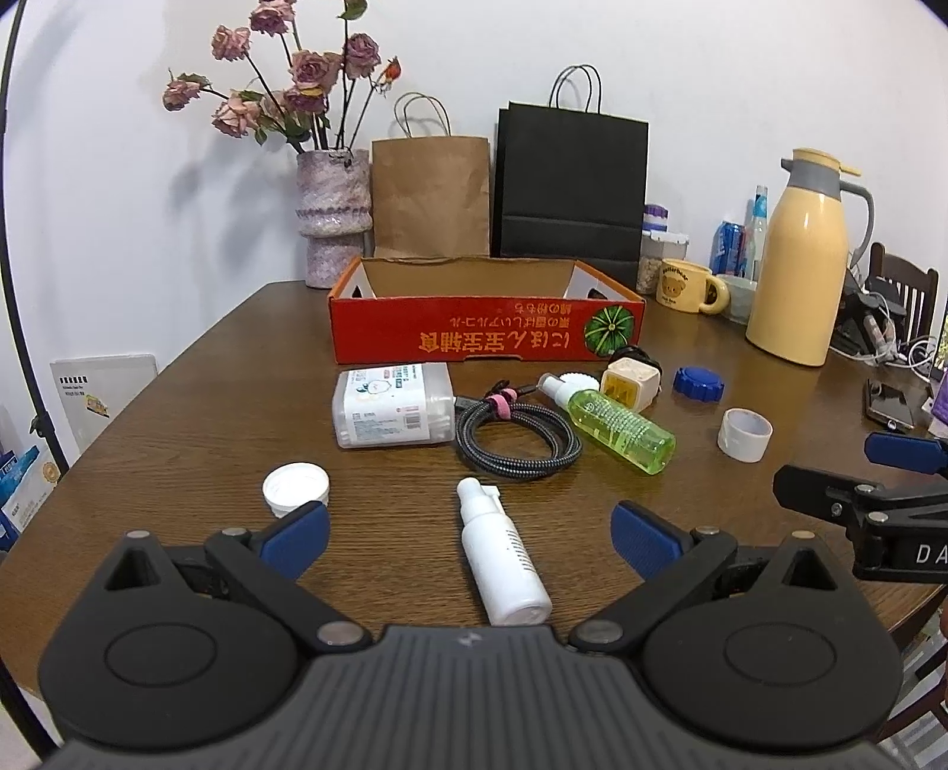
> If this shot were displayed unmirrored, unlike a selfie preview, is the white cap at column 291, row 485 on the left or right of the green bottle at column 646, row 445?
Left
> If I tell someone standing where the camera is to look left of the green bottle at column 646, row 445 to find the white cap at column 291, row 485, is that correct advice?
Yes
